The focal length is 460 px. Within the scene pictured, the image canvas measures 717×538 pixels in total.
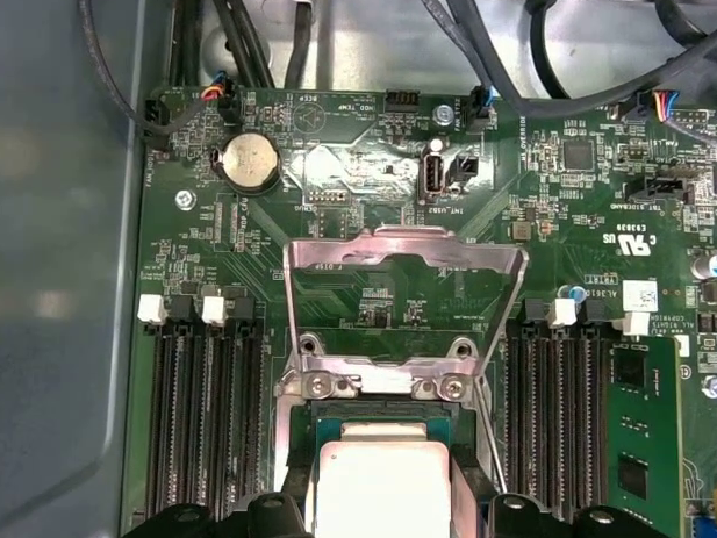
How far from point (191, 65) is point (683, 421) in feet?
0.765

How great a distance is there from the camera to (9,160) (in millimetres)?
105

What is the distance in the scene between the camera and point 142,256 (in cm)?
16.5

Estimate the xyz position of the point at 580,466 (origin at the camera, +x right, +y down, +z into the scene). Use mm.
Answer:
(77, 69, 159)

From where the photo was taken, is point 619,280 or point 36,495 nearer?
point 36,495

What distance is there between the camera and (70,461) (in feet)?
0.429

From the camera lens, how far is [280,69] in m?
0.192

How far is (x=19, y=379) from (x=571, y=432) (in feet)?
0.548

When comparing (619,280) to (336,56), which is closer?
(619,280)

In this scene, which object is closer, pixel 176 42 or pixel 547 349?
pixel 547 349

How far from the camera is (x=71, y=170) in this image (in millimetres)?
129

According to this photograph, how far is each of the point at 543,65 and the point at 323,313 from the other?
130 mm

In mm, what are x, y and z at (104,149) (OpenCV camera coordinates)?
(-81, -38, 146)

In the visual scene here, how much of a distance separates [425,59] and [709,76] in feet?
0.386

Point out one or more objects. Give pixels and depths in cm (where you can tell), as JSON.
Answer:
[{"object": "coin cell battery", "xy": [248, 162], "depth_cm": 16.5}, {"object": "green motherboard", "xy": [335, 179], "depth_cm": 17.1}, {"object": "cpu cover", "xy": [404, 251]}]

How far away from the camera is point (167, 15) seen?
7.35 inches

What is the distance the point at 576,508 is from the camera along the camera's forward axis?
0.157 meters

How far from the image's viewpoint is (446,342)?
16.6cm
